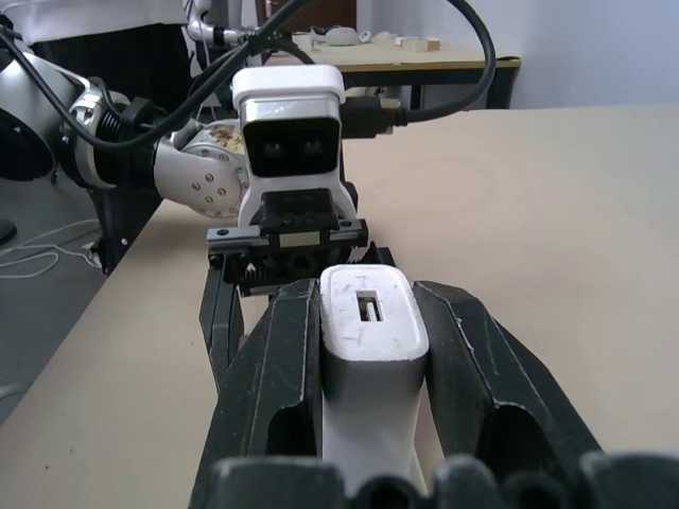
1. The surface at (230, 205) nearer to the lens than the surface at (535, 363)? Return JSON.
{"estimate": false}
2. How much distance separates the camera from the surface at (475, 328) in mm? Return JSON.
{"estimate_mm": 73}
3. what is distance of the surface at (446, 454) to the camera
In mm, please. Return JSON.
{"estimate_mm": 75}
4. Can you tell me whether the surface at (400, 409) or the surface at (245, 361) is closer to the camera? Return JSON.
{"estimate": "surface at (245, 361)"}
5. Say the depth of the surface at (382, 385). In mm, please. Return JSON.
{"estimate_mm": 82}
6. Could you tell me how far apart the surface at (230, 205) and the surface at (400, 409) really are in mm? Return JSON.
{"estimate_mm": 234}
